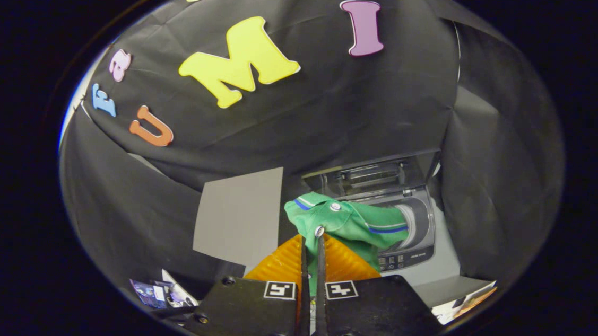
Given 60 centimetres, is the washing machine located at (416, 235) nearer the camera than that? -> yes
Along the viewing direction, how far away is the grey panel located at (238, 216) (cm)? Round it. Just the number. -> 47
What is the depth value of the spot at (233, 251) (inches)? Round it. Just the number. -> 16
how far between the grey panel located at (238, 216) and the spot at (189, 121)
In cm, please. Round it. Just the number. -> 58
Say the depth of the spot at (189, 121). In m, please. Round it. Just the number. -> 0.66
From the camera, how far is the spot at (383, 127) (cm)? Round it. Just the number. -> 82
